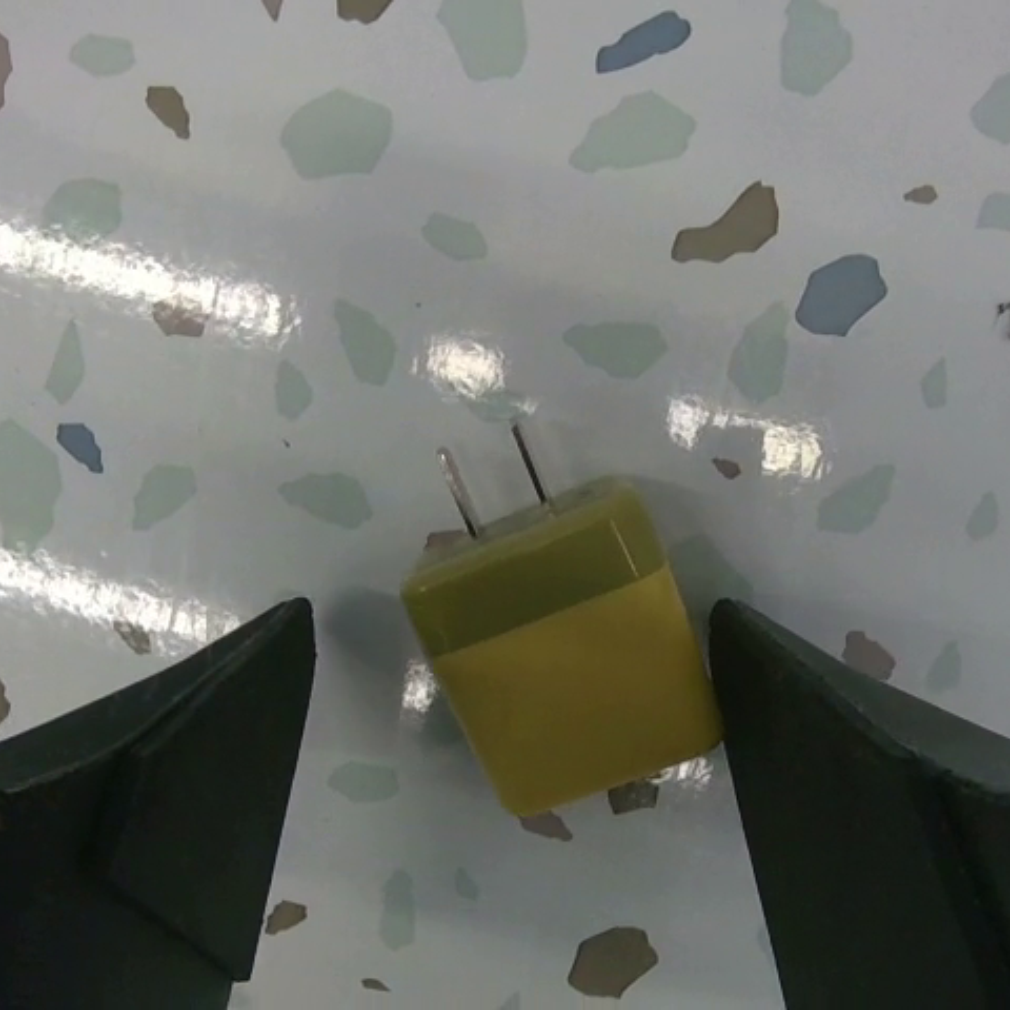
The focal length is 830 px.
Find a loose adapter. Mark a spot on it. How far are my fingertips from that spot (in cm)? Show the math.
Where the fingertips would meet: pixel (509, 617), depth ≈ 14.9 cm
Loose adapter: pixel (562, 663), depth ≈ 13.2 cm
Ahead = object depth - fingertip depth = 13.2 - 14.9 = -1.7 cm
Right of the fingertips ≈ 0.9 cm
Down from the fingertips ≈ 0.5 cm
Total distance = √(ahead² + right² + down²) = √((-1.7)² + 0.9² + 0.5²) = 2.0 cm
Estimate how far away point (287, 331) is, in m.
0.15
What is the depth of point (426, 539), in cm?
15.5
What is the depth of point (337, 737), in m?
0.16
